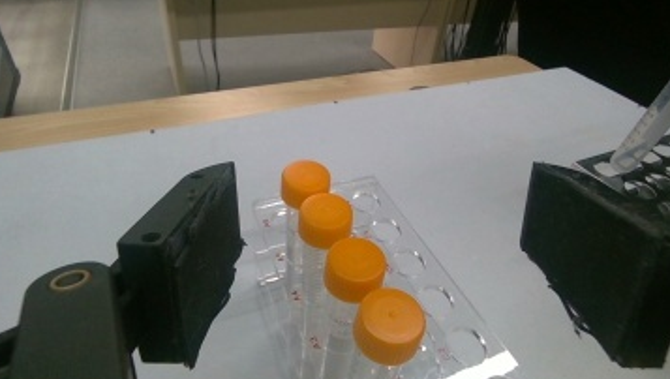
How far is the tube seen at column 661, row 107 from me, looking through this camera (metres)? 0.233 metres
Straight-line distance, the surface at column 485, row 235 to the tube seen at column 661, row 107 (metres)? 0.144 metres
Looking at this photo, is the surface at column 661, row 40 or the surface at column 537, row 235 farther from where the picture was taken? the surface at column 661, row 40
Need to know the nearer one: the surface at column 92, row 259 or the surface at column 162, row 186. the surface at column 92, row 259
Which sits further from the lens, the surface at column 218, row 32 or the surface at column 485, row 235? the surface at column 218, row 32
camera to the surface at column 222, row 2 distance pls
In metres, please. 1.428 metres
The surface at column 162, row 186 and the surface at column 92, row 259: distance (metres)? 0.082 metres
